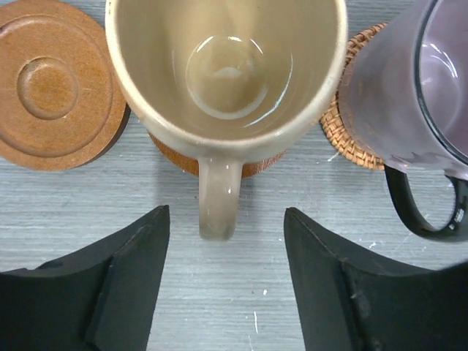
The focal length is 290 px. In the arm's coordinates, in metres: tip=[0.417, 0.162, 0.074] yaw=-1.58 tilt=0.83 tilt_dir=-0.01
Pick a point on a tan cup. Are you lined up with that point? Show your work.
Tan cup: pixel (228, 80)
Where the gripper would land if lowered straight down: (225, 213)
Gap right in the picture ~ 0.001 m
Gap up in the picture ~ 0.077 m
Picture right, in the arm's axes = (cos(yaw), sin(yaw)) = (cos(-1.58), sin(-1.58)) = (-0.009, -1.000)
Picture up, in the arm's axes = (-sin(yaw), cos(yaw)) = (1.000, -0.009)
Move = gap right * picture right + gap up * picture up = 0.001 * (-0.009, -1.000) + 0.077 * (1.000, -0.009) = (0.077, -0.002) m
Target = tip + move = (0.417, 0.162) + (0.077, -0.002) = (0.494, 0.160) m
Length of the move = sqrt(0.077**2 + (-0.002)**2) = 0.077 m
Lined up (within 0.02 m)? 0.077 >= 0.02, so no
